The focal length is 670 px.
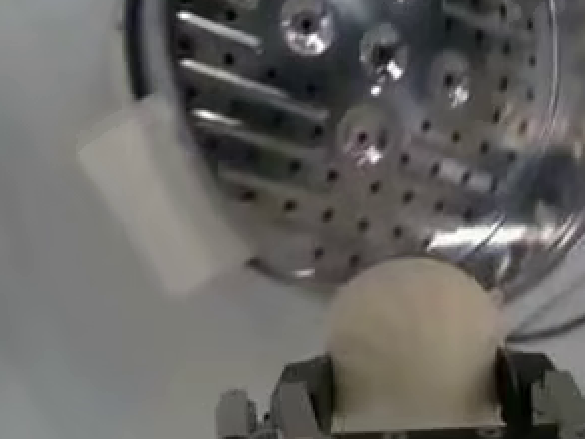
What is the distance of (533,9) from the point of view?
0.433m

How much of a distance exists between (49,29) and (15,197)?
0.117 meters

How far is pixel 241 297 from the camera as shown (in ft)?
1.780

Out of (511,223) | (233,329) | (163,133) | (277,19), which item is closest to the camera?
(163,133)

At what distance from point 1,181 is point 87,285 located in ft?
0.299

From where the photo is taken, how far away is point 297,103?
38.3cm

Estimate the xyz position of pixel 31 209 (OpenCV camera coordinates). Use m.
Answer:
(-0.176, -0.007, 0.483)

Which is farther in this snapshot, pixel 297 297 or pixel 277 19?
pixel 297 297

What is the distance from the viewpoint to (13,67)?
47.2 centimetres

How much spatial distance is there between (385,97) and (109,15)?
0.217m

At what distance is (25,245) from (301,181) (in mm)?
215

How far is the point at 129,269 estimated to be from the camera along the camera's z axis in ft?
1.675

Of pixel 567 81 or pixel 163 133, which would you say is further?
pixel 567 81

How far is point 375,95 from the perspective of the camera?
0.398 meters

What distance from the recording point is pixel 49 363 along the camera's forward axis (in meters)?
0.496

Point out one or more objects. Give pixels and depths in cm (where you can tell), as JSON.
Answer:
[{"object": "bun", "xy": [411, 339]}, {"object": "perforated tray", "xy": [379, 59], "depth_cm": 39.7}]

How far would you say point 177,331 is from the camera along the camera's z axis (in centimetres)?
52.7

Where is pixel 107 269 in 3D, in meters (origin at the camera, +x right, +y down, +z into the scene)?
(-0.132, 0.036, 0.505)
